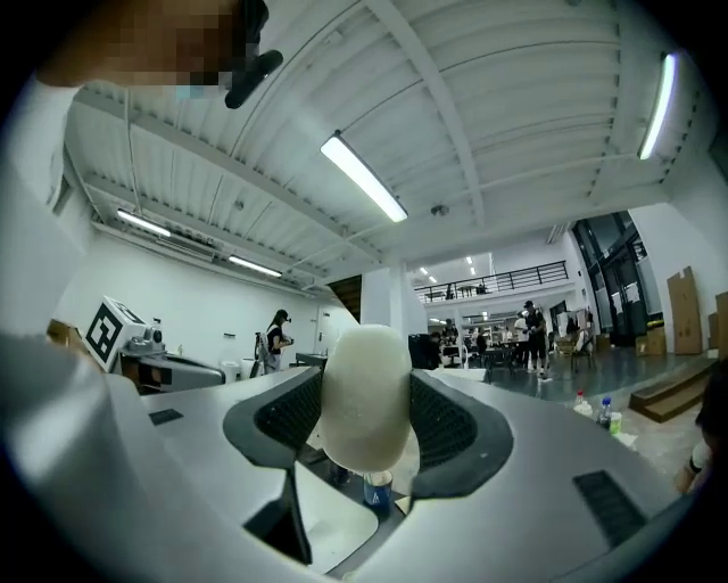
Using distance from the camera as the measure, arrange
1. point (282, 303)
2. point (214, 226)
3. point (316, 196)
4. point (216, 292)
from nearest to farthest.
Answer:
point (316, 196) < point (214, 226) < point (216, 292) < point (282, 303)

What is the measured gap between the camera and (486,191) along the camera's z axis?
1.698 metres

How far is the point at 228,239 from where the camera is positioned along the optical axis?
8.495 ft

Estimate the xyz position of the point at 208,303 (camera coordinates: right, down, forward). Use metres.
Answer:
(-3.790, 0.421, 3.293)

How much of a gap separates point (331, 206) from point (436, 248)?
175.0cm

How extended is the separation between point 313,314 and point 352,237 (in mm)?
3732

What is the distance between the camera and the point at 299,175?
1.669 metres

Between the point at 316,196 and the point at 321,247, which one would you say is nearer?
the point at 316,196

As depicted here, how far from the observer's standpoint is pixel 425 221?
238.5 cm

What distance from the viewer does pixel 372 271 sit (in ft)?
12.208

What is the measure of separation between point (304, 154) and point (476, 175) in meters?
1.703

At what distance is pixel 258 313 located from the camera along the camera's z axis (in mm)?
4255

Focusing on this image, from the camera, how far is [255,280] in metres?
4.075

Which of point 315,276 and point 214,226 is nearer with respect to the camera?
point 214,226

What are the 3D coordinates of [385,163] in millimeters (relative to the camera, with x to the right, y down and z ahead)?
(193, -1245, 1529)

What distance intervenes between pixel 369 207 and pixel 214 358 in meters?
4.719

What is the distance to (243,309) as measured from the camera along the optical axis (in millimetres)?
3963
